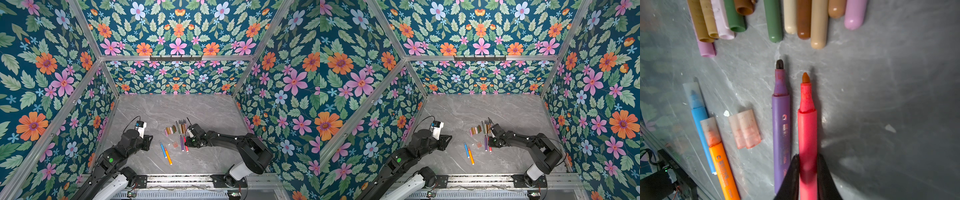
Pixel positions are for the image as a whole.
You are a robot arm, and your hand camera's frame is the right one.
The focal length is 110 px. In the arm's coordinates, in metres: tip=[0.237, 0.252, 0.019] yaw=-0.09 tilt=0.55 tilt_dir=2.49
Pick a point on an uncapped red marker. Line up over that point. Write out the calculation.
Uncapped red marker: pixel (807, 124)
Going straight down, the gripper lands at: (805, 160)
Gap right in the picture ≈ 0.005 m
Gap up in the picture ≈ 0.034 m
Picture right, in the arm's axes = (cos(yaw), sin(yaw)) = (cos(-0.09), sin(-0.09)) = (0.996, -0.090)
Picture up, in the arm's axes = (-sin(yaw), cos(yaw)) = (0.090, 0.996)
Move = gap right × picture right + gap up × picture up = 0.005 × (0.996, -0.090) + 0.034 × (0.090, 0.996) = (0.008, 0.033) m
Target = tip + move = (0.237, 0.252) + (0.008, 0.033) = (0.245, 0.285) m
Length of the move = √(0.008² + 0.033²) = 0.034 m
Already lined up (within 0.02 m)? 0.034 ≥ 0.02, so no
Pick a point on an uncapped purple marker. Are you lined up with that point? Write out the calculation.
Uncapped purple marker: pixel (781, 121)
Going straight down, the gripper lands at: (805, 160)
Gap right in the picture ≈ -0.019 m
Gap up in the picture ≈ 0.031 m
Picture right, in the arm's axes = (cos(yaw), sin(yaw)) = (cos(-0.09), sin(-0.09)) = (0.996, -0.090)
Picture up, in the arm's axes = (-sin(yaw), cos(yaw)) = (0.090, 0.996)
Move = gap right × picture right + gap up × picture up = -0.019 × (0.996, -0.090) + 0.031 × (0.090, 0.996) = (-0.016, 0.033) m
Target = tip + move = (0.237, 0.252) + (-0.016, 0.033) = (0.221, 0.285) m
Length of the move = √((-0.016)² + 0.033²) = 0.037 m
Lined up (within 0.02 m)? 0.037 ≥ 0.02, so no
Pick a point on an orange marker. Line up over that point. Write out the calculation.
Orange marker: pixel (722, 166)
Going straight down, the gripper lands at: (805, 160)
Gap right in the picture ≈ -0.135 m
Gap up in the picture ≈ -0.055 m
Picture right, in the arm's axes = (cos(yaw), sin(yaw)) = (cos(-0.09), sin(-0.09)) = (0.996, -0.090)
Picture up, in the arm's axes = (-sin(yaw), cos(yaw)) = (0.090, 0.996)
Move = gap right × picture right + gap up × picture up = -0.135 × (0.996, -0.090) + (-0.055) × (0.090, 0.996) = (-0.139, -0.043) m
Target = tip + move = (0.237, 0.252) + (-0.139, -0.043) = (0.098, 0.209) m
Length of the move = √((-0.139)² + (-0.043)²) = 0.145 m
Already lined up (within 0.02 m)? 0.145 ≥ 0.02, so no
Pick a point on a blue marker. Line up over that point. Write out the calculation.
Blue marker: pixel (699, 119)
Going straight down, the gripper lands at: (805, 160)
Gap right in the picture ≈ -0.167 m
Gap up in the picture ≈ 0.008 m
Picture right, in the arm's axes = (cos(yaw), sin(yaw)) = (cos(-0.09), sin(-0.09)) = (0.996, -0.090)
Picture up, in the arm's axes = (-sin(yaw), cos(yaw)) = (0.090, 0.996)
Move = gap right × picture right + gap up × picture up = -0.167 × (0.996, -0.090) + 0.008 × (0.090, 0.996) = (-0.166, 0.023) m
Target = tip + move = (0.237, 0.252) + (-0.166, 0.023) = (0.071, 0.275) m
Length of the move = √((-0.166)² + 0.023²) = 0.168 m
Already lined up (within 0.02 m)? 0.168 ≥ 0.02, so no
